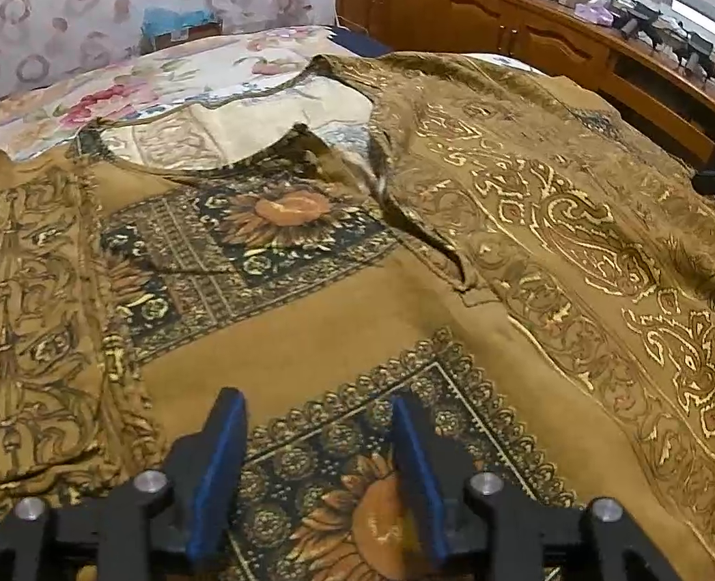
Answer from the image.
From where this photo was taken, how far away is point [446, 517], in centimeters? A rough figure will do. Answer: 7 cm
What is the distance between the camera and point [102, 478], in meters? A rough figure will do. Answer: 0.09 m
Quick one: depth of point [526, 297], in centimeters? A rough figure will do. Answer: 16 cm
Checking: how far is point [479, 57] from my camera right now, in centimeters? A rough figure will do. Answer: 37 cm
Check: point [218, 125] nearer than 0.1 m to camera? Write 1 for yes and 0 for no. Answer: 0
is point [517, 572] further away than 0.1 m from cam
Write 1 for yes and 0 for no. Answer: 0
